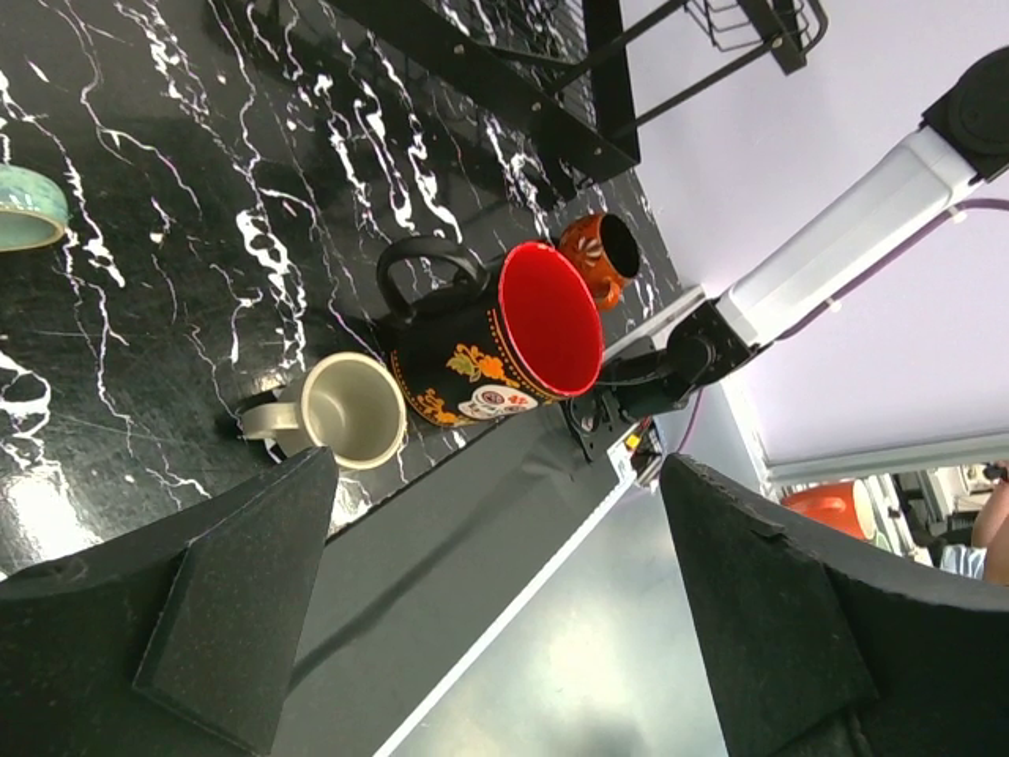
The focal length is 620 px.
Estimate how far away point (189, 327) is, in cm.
33.9
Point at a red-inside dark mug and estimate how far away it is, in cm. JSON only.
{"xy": [502, 343], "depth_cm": 36.6}
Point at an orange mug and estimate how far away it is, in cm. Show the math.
Pixel: (596, 243)
Edges: (580, 218), (623, 284)
Apparent size = sqrt((623 - 580)**2 + (284 - 218)**2) = 79 px
Actual size ~ 7.8 cm
Depth = focal length * actual size / apparent size = 620 * 7.8 / 79 = 61.2 cm
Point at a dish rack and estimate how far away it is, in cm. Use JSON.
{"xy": [541, 63], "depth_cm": 51.9}
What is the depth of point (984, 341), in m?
0.70
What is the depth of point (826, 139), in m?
0.71
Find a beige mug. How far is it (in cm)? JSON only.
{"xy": [344, 406], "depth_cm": 38.6}
